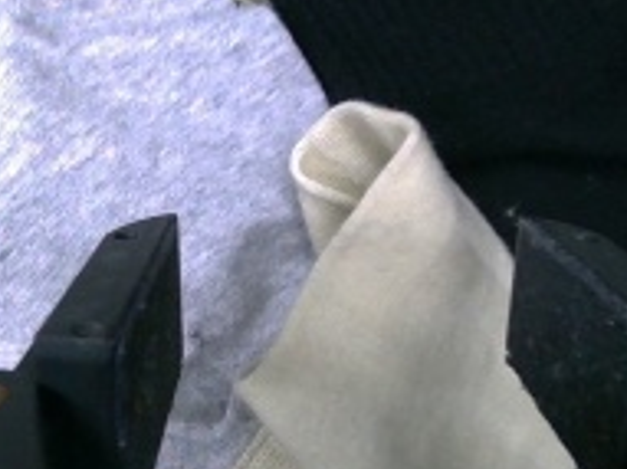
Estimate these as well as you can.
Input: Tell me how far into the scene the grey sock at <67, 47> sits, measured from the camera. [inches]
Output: 5.3 inches
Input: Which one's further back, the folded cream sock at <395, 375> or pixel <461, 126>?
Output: Pixel <461, 126>
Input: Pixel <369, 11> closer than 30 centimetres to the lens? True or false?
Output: True
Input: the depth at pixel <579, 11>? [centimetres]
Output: 14.4 centimetres
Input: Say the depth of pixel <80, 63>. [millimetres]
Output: 136 millimetres
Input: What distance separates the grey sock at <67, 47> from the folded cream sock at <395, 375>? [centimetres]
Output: 8.7 centimetres
